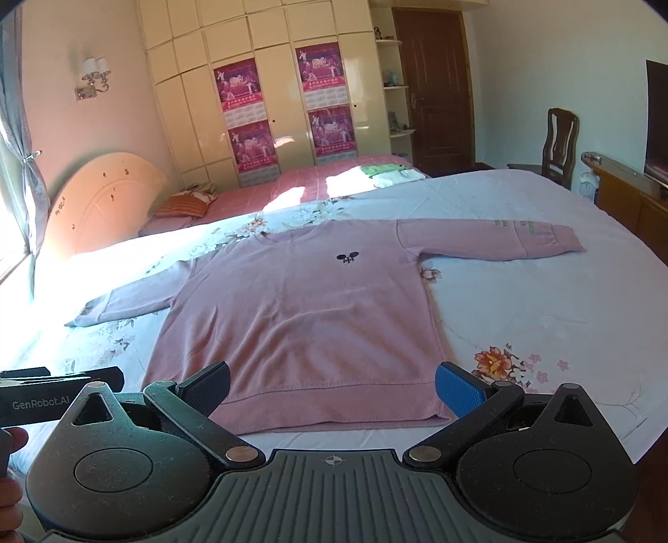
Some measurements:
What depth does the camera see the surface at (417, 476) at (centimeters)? approx. 5 centimeters
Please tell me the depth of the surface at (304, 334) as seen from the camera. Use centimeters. approx. 43 centimeters
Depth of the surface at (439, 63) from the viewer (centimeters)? approx. 258 centimeters
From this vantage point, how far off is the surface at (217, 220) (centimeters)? approx. 185 centimeters
